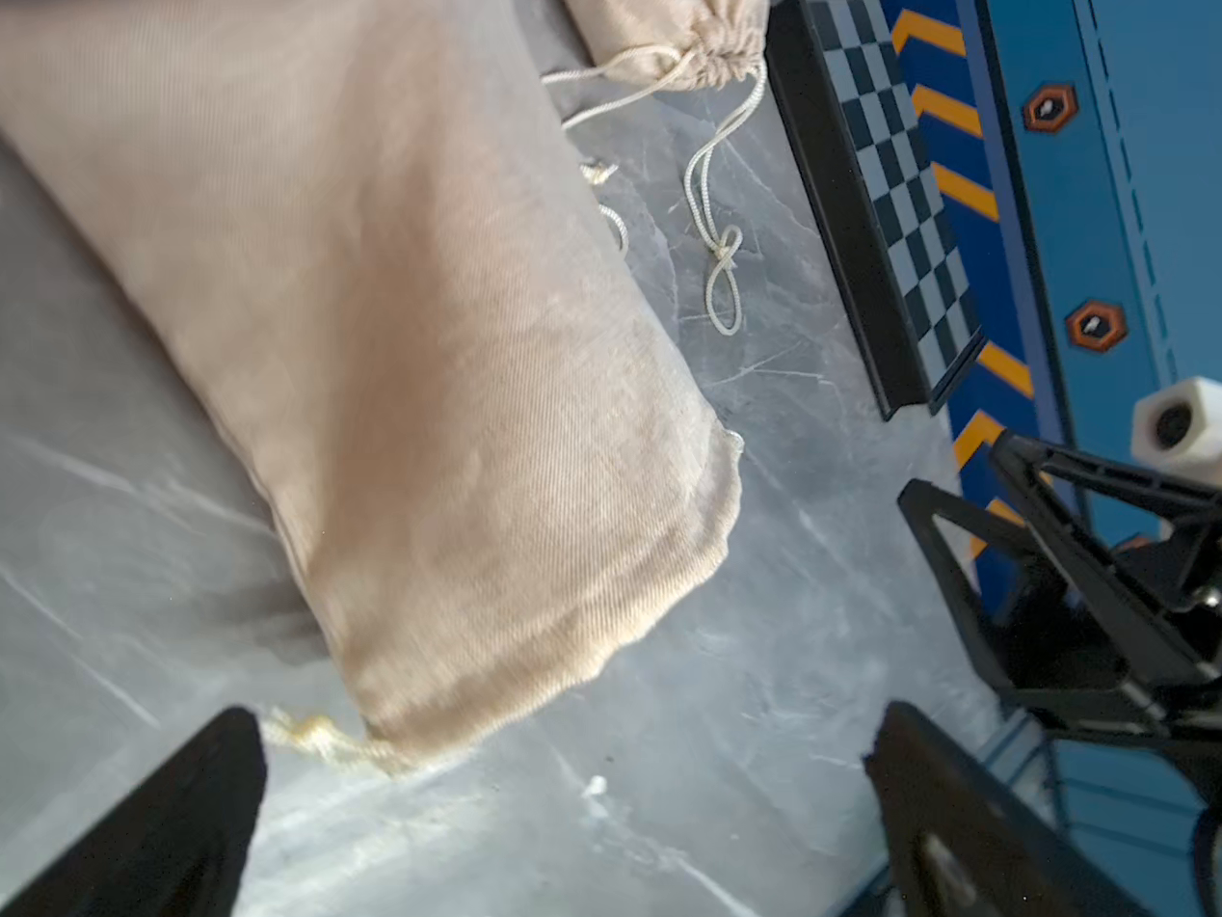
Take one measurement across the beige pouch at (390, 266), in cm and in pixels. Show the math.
True size ≈ 14.3 cm
Edge pixels: (193, 387), (573, 155)
Size in pixels = √((573 − 193)² + (387 − 155)²) = 445 px
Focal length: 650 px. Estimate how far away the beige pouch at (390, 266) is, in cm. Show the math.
Distance from the camera = focal length × true size ÷ size in pixels = 650 × 14.3 ÷ 445 = 20.9 cm
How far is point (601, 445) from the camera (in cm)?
19.2
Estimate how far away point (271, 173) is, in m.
0.20
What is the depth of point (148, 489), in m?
0.20
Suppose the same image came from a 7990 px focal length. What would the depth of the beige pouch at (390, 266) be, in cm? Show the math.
Distance from the camera = focal length × true size ÷ size in pixels = 7990 × 14.3 ÷ 445 = 256.8 cm
